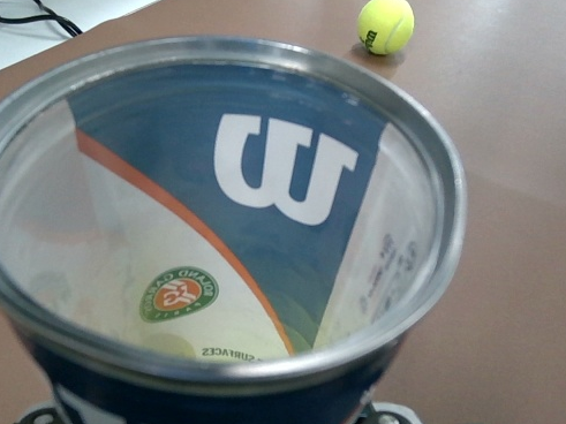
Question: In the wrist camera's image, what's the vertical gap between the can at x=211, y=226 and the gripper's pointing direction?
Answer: In the wrist view, the vertical jog that puts the tool tip in line with the can is 2.4 in up.

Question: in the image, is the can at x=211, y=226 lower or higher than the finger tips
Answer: The can at x=211, y=226 is higher in the image.

